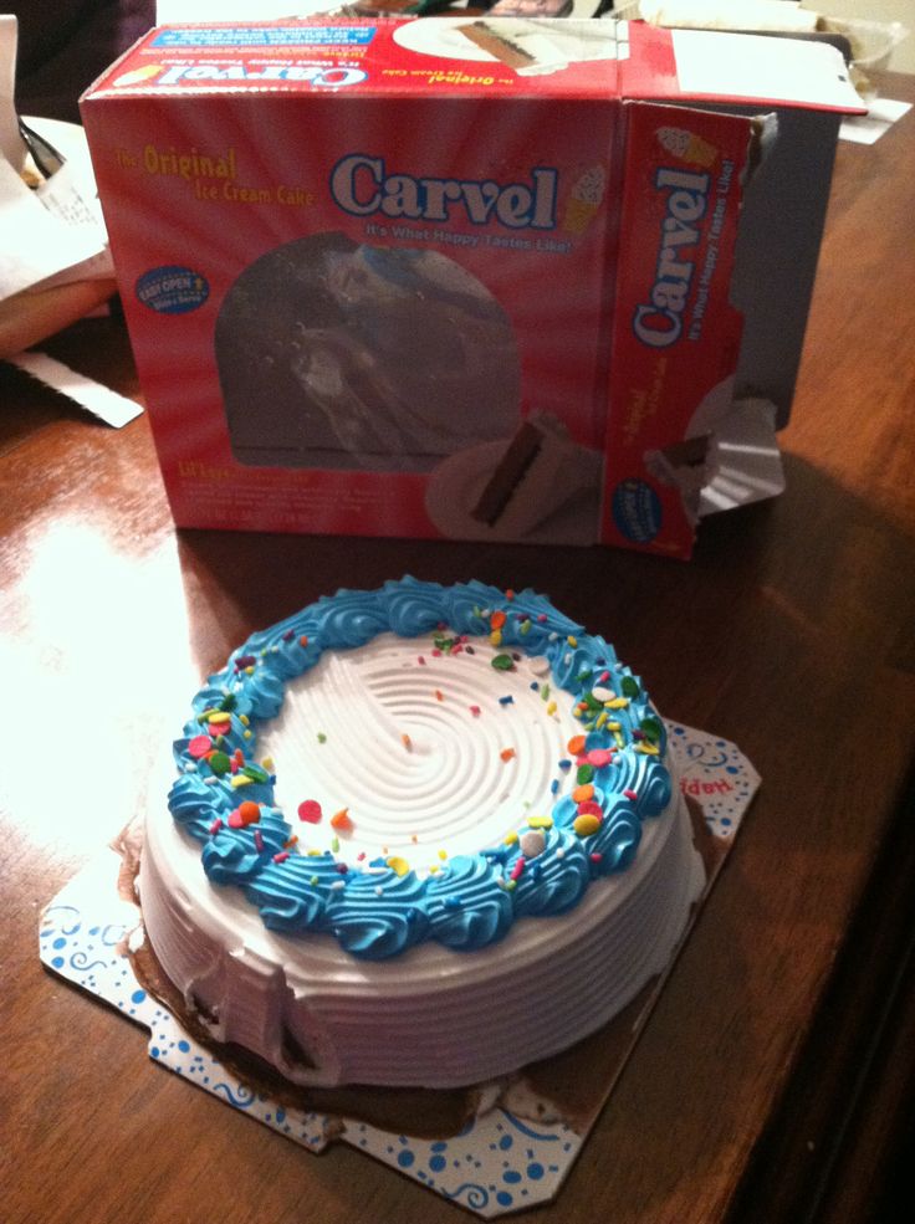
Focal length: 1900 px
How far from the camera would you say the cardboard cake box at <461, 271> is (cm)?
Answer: 80.7 centimeters
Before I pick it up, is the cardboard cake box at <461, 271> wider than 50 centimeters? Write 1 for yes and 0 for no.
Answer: 0
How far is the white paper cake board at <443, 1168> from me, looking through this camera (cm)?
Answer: 65.6 centimeters
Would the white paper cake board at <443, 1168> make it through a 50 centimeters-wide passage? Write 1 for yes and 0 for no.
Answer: 1
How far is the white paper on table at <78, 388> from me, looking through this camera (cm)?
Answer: 102.5 centimeters
